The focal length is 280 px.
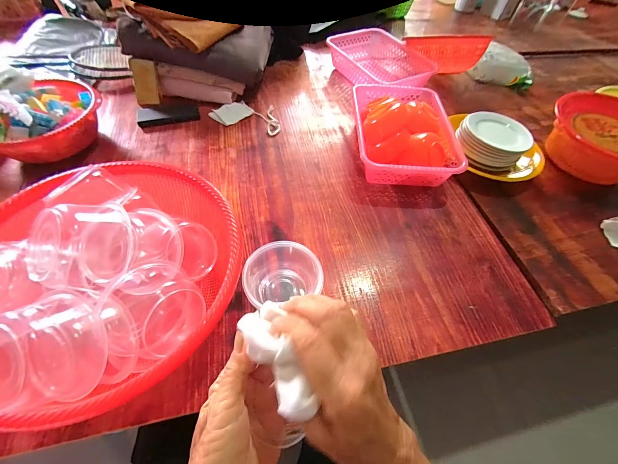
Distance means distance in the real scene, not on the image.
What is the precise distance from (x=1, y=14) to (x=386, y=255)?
1.513 meters

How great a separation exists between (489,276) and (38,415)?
62.8 cm

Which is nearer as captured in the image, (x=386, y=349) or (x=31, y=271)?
(x=31, y=271)

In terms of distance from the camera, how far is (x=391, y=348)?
0.426 metres

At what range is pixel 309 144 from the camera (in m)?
0.688

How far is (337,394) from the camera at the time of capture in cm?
17.6

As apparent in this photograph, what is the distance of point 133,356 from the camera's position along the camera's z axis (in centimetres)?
35.1

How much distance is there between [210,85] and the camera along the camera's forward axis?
0.739 m

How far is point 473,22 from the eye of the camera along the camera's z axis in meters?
1.306

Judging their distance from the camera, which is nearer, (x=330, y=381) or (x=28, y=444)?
(x=330, y=381)

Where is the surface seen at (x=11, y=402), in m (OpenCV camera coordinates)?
(-0.264, 0.151, 0.250)

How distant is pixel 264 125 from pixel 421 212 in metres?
0.439

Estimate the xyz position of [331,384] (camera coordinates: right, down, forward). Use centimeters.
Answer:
(1.4, 9.6, 17.8)

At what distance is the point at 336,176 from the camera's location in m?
0.629

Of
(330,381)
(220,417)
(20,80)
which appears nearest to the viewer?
(330,381)

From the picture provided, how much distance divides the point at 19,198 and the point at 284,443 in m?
0.474

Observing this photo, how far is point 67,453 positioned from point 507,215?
1163 millimetres

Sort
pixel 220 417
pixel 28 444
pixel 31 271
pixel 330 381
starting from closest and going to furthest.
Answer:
1. pixel 330 381
2. pixel 220 417
3. pixel 31 271
4. pixel 28 444

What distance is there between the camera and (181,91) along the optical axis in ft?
2.425

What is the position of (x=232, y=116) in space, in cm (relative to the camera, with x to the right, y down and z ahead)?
(-19.6, -29.8, 72.5)

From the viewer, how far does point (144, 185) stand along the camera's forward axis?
452mm

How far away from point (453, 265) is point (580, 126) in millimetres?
496

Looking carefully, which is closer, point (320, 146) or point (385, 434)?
point (385, 434)
